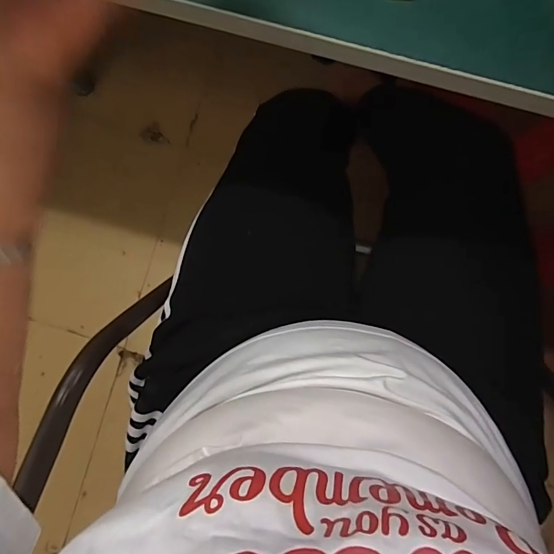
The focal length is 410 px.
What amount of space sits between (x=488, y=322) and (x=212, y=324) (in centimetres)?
34.4

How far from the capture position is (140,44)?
95.9cm

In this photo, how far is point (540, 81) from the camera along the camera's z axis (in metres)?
0.210

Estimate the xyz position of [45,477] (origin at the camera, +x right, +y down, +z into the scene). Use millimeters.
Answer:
(-195, 169, 369)

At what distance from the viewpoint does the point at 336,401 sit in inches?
12.84

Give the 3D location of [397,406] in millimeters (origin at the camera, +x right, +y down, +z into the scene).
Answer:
(96, 101, 323)

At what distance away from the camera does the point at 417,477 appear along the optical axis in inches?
10.78

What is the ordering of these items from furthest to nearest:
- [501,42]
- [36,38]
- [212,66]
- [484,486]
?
[212,66]
[484,486]
[501,42]
[36,38]

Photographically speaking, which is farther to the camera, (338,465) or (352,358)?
(352,358)

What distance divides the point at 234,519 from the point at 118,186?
3.127 ft

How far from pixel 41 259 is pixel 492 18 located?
93.2 centimetres

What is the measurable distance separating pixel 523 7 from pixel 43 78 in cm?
24.1

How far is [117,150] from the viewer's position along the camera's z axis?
39.66 inches

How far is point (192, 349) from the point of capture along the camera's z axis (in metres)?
0.444

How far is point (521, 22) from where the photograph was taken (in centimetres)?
20.8

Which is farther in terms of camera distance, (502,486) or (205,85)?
(205,85)

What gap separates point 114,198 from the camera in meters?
1.023

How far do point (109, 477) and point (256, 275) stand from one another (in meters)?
0.245

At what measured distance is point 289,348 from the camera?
0.384 meters

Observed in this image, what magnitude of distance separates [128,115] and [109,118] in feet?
0.147

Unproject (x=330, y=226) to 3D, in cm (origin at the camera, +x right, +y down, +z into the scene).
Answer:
(6.7, -6.3, 49.5)

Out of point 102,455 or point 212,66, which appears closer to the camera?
point 102,455

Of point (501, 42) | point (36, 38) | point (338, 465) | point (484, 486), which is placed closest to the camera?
point (36, 38)
